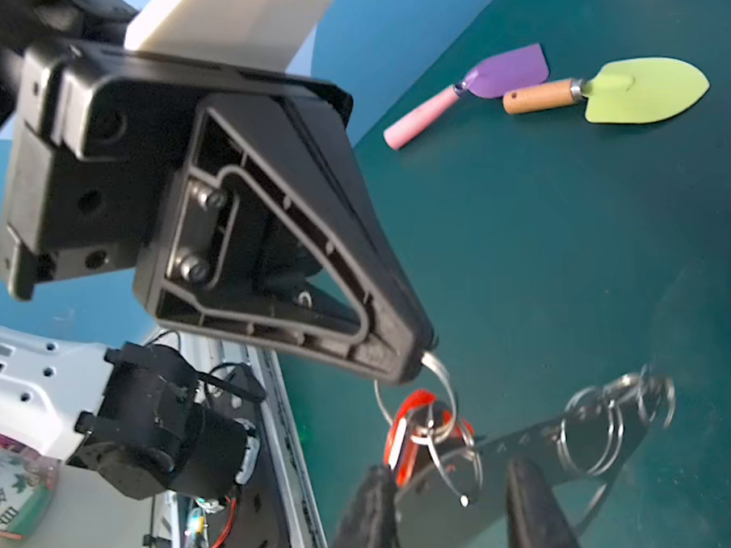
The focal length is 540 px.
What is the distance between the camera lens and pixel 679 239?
35.0cm

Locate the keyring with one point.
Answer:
(615, 434)

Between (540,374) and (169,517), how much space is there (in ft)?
1.217

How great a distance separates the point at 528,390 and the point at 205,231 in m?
0.291

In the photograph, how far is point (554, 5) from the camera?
577 mm

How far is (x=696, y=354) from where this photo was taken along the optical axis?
31.2 centimetres

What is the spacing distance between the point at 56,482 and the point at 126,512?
17.6 cm

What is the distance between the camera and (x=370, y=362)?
13.8 cm

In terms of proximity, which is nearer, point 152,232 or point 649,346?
point 152,232

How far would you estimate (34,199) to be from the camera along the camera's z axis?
13.8 cm

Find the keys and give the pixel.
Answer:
(401, 439)

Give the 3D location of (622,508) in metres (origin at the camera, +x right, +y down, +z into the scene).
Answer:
(0.146, 0.121, 0.309)

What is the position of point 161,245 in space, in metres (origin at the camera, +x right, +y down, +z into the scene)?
(-0.052, -0.009, 0.154)

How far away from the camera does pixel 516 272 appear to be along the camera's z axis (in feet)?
1.423

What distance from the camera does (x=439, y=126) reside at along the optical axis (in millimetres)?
609

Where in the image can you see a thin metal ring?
[426, 378]

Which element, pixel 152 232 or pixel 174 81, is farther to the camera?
pixel 152 232

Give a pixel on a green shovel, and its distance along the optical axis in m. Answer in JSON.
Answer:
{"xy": [642, 90], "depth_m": 0.414}

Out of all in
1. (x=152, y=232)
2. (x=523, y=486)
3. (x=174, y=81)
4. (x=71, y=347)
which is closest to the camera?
(x=523, y=486)

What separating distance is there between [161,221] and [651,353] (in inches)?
11.84

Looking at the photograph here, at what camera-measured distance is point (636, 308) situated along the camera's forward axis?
35.1 cm
